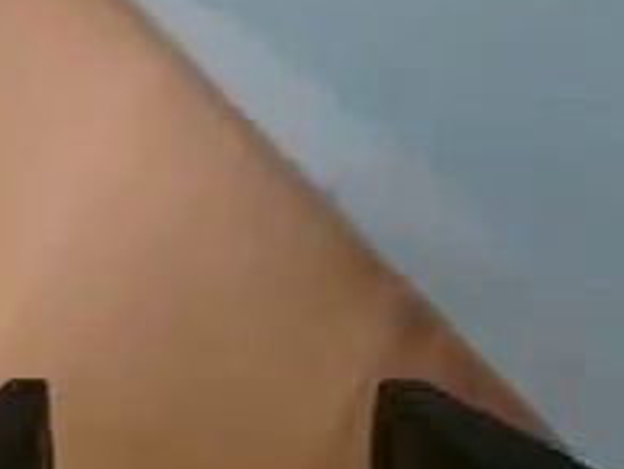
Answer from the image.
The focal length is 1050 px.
### Between the spot at (140,92) and the spot at (451,451), how far is it? I need it in cm.
7.1 cm.

### Between the spot at (622,121) and the spot at (202,234), how far is it? I need it in cm.
5.5 cm.

### Between the spot at (227,347) and the spot at (43,101), how far is it? I need it in cm.
4.2 cm.

### Which of the spot at (451,451) or the spot at (140,92) is the shorter distance from the camera?
The spot at (451,451).

### Camera-to-spot at (43,101) range? I need it in cm.
13.9 cm.

